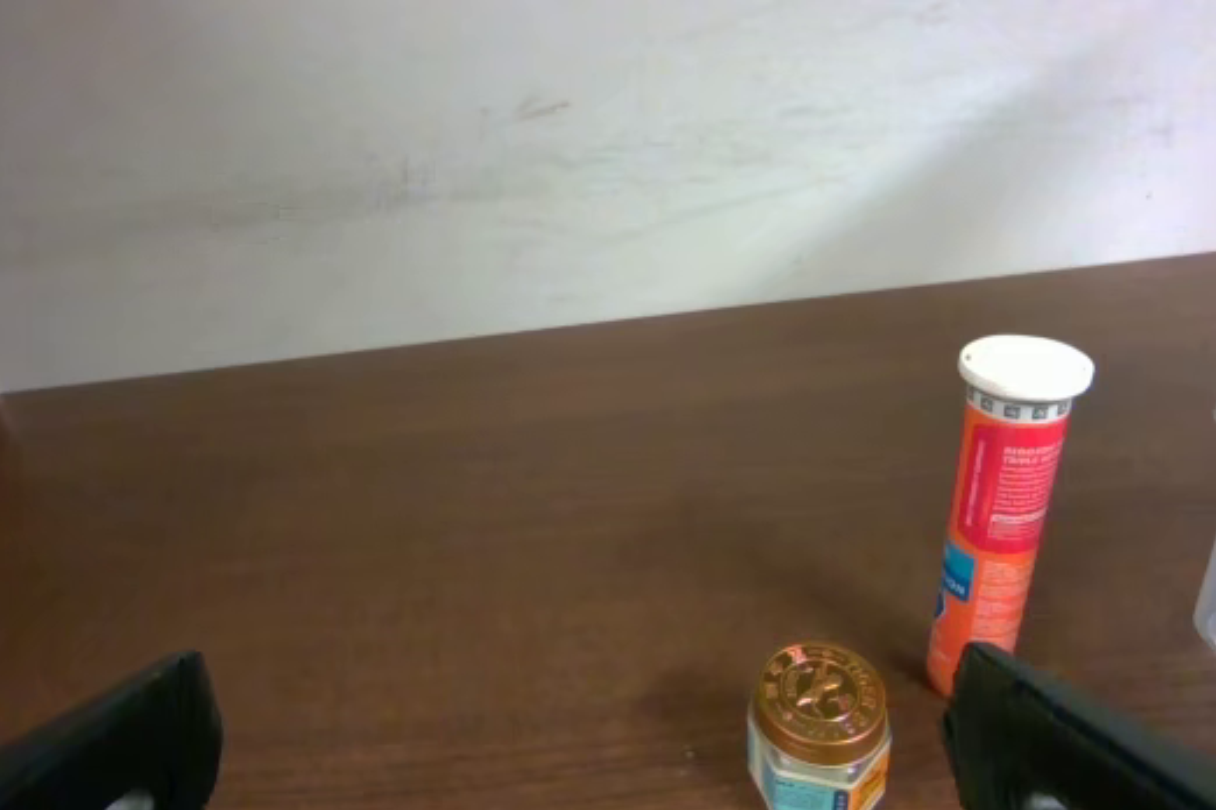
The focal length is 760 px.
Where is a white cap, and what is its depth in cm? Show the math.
Position in the image: (1019, 368)
Edge pixels: (960, 368), (1093, 368)
Size in pixels = 1093 - 960 = 133 px
True size ≈ 3.7 cm
Depth = focal length * true size / size in pixels = 760 * 3.7 / 133 = 21.1 cm
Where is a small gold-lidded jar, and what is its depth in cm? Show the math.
Position in the image: (816, 711)
Edge pixels: (748, 739), (888, 739)
Size in pixels = 888 - 748 = 140 px
True size ≈ 4.1 cm
Depth = focal length * true size / size in pixels = 760 * 4.1 / 140 = 22.3 cm
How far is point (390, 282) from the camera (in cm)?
62.8
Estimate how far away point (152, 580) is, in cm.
40.7
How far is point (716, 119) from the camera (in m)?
0.56
